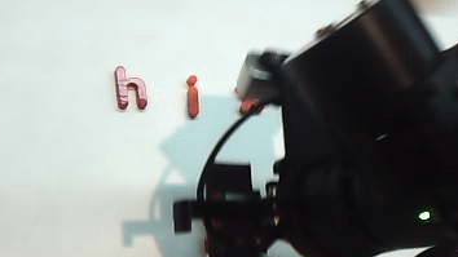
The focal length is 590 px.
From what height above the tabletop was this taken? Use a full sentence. The lens's height over the tabletop is 0.408 metres.
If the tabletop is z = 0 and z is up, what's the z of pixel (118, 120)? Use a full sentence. Measured up from the tabletop, pixel (118, 120) is at 0.000 metres.
